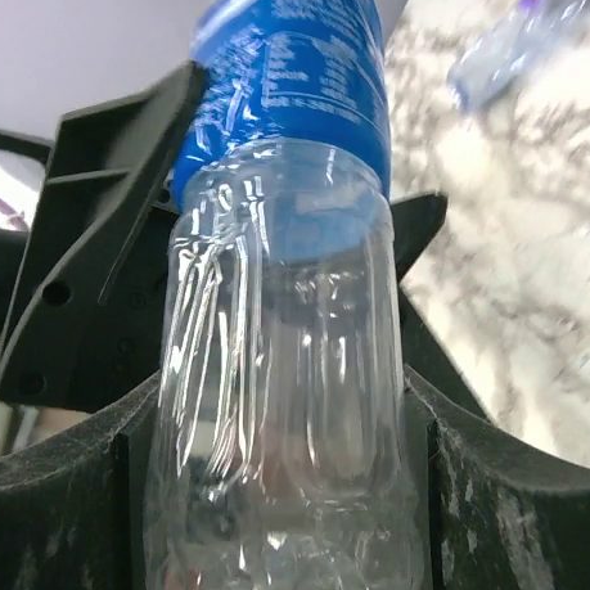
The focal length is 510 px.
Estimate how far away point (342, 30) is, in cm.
14.0
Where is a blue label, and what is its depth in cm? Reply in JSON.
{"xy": [293, 63], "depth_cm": 12.8}
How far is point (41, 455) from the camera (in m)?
0.079
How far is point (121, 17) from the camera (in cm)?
61.8
